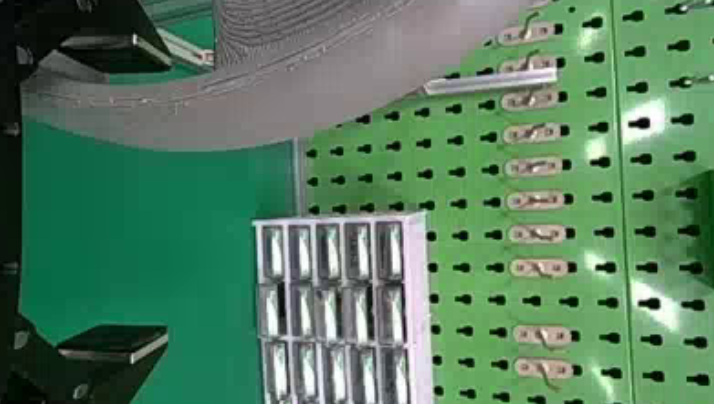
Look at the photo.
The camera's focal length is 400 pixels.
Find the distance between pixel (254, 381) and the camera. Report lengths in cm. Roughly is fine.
Around 54 centimeters.
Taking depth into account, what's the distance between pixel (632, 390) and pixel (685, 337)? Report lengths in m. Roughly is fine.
I get 0.10 meters.
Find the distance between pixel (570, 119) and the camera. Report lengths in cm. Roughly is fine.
Pixel (570, 119) sits about 57 centimeters away.
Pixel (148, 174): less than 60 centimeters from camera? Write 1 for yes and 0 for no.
1
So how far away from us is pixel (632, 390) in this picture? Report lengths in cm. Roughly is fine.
Somewhere near 55 centimeters.
